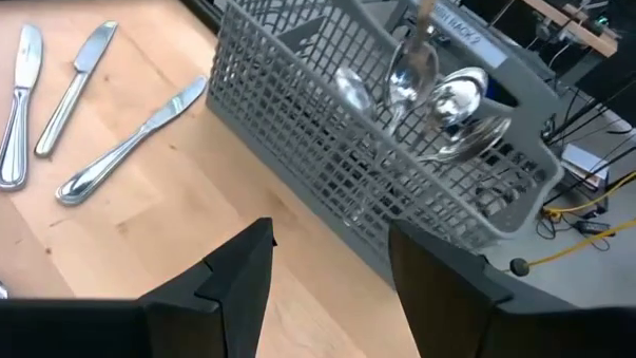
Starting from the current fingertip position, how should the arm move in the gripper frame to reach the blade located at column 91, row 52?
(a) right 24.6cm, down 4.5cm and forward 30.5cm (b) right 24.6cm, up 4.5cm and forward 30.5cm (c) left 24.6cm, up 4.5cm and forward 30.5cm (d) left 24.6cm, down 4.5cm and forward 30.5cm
(c)
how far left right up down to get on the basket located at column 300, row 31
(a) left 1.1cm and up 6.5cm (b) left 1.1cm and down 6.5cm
(a)
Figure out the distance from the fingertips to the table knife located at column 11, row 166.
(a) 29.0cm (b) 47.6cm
(a)
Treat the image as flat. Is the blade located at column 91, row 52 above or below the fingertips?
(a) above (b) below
(a)
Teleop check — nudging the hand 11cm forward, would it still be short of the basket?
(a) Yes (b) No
(a)
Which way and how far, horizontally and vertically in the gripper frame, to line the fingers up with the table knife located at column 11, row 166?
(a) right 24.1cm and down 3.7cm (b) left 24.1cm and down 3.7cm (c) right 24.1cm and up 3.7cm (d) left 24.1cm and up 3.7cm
(b)
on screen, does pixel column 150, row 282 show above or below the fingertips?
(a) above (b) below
(b)
